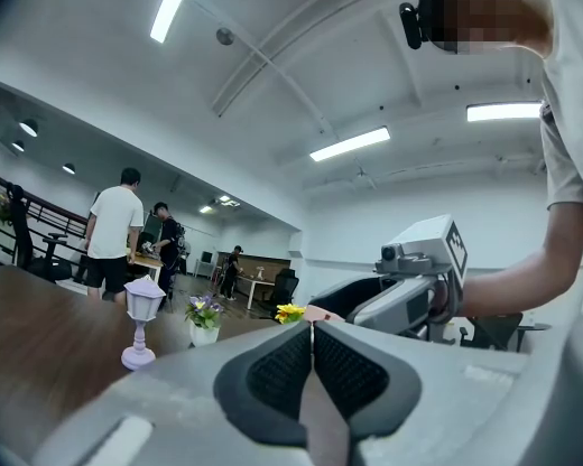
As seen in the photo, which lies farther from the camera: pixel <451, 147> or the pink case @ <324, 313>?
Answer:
pixel <451, 147>
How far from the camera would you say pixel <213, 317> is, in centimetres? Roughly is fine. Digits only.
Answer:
42
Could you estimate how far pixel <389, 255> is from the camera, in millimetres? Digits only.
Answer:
189
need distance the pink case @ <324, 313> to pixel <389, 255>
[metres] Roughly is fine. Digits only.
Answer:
0.12
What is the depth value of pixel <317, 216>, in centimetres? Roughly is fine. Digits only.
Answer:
403
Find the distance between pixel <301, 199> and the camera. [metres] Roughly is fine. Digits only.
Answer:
4.15
